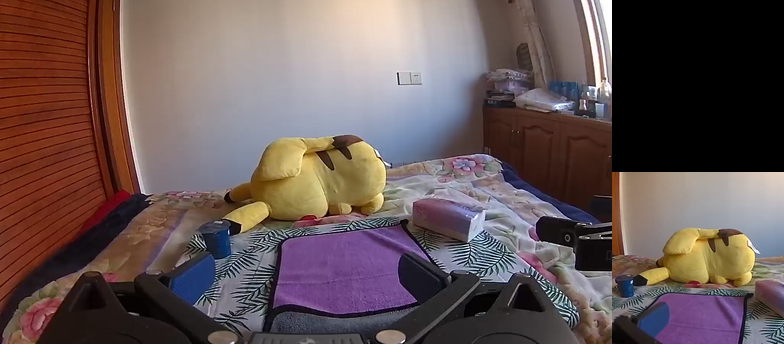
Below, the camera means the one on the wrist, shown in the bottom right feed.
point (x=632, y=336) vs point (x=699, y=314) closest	point (x=632, y=336)
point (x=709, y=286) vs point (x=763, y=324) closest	point (x=763, y=324)
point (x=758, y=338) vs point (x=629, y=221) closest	point (x=758, y=338)
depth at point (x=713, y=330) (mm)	438
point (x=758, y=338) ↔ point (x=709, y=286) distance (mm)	369
